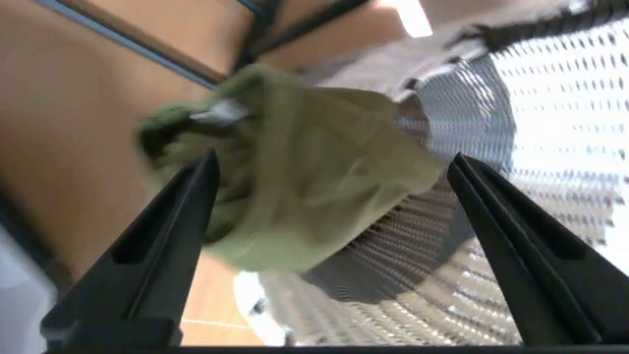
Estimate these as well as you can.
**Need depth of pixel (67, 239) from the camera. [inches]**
18.9 in.

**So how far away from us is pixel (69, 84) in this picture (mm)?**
435 mm.

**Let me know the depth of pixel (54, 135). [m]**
0.441 m.

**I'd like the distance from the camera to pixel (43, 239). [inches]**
18.1 in.

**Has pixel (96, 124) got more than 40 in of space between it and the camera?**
No.

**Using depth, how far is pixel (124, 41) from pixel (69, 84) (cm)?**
9.5 cm.

